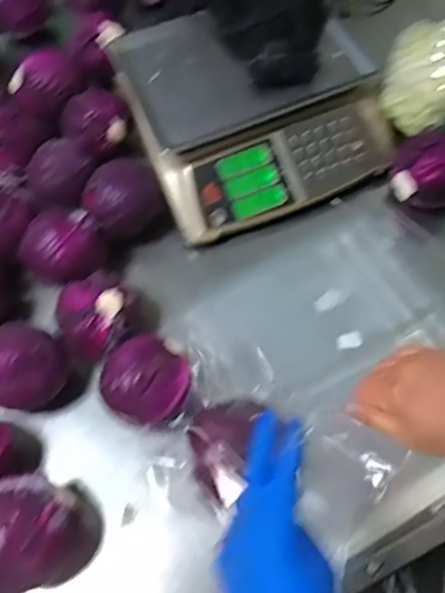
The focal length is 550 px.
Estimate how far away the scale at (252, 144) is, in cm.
73.8
